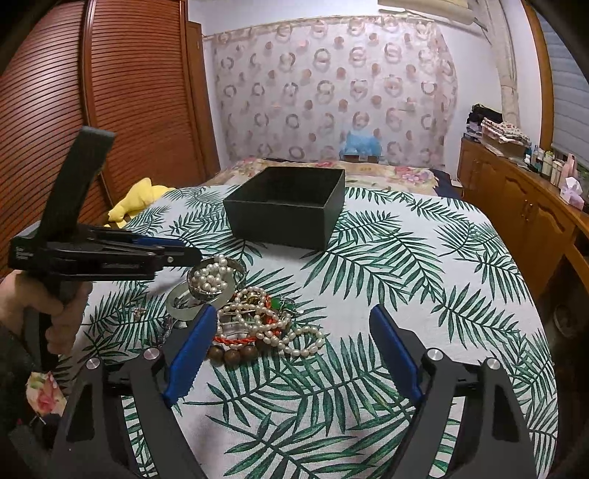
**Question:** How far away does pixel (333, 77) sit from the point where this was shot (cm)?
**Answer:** 157.8cm

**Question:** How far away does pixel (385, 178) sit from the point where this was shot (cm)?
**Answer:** 118.5cm

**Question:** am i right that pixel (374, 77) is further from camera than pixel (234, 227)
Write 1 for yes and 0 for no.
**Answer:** 1

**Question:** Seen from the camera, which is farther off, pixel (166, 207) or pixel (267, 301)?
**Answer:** pixel (166, 207)

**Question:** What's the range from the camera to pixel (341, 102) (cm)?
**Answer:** 170.9cm

